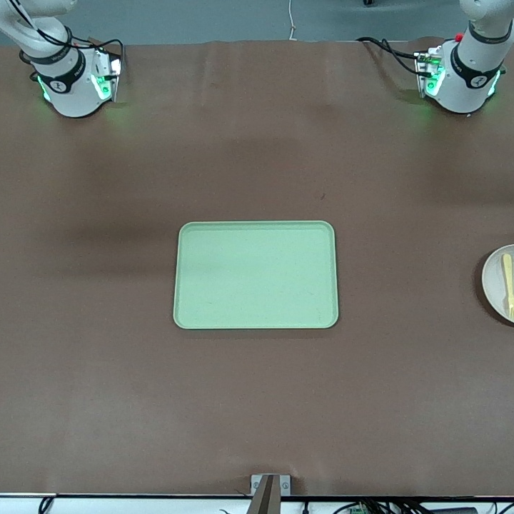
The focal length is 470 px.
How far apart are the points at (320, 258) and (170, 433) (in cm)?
52.4
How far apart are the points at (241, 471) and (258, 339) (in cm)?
27.8
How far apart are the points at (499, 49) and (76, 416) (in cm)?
125.6
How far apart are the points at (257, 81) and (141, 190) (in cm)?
45.2
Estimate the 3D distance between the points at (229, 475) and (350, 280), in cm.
50.6
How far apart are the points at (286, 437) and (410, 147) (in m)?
0.797
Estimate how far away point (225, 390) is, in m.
1.041
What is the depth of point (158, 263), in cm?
115.0
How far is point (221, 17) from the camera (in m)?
2.542
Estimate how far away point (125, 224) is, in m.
1.190
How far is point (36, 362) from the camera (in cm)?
107.1
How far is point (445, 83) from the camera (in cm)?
124.1
